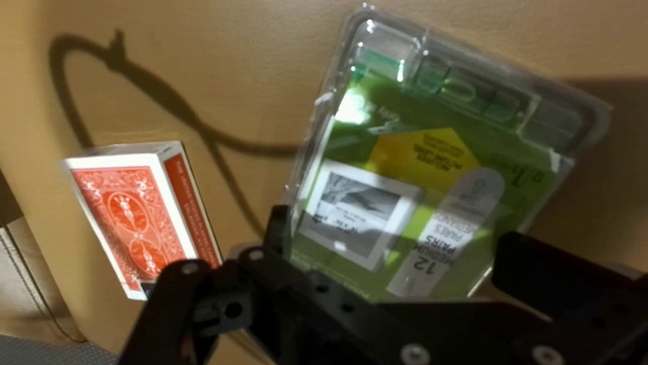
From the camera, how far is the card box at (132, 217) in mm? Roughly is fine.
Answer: 193
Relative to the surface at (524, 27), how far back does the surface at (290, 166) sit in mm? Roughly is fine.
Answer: 52
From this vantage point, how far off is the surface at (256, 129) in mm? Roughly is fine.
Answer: 176
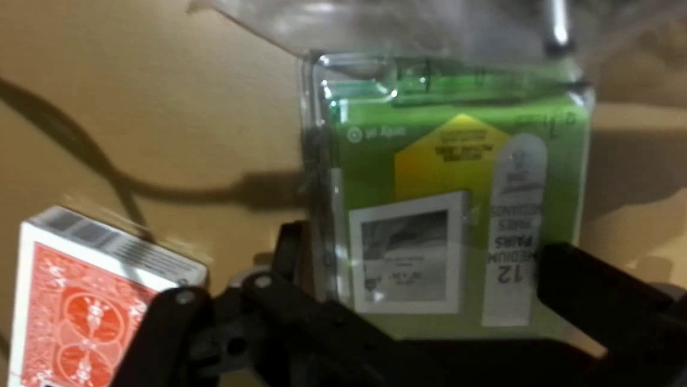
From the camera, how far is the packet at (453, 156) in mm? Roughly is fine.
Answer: 139
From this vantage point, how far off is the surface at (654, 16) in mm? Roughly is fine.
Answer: 143
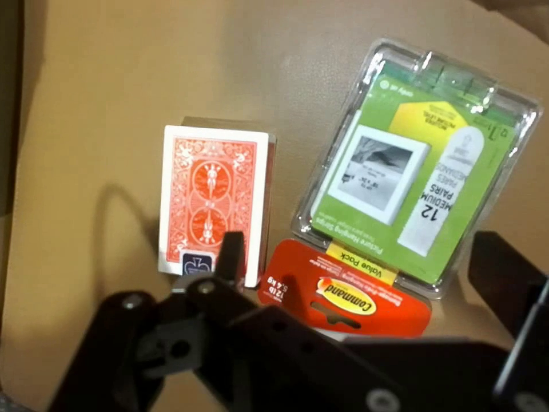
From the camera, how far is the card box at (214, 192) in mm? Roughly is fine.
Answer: 254
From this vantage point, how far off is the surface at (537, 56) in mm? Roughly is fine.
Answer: 228
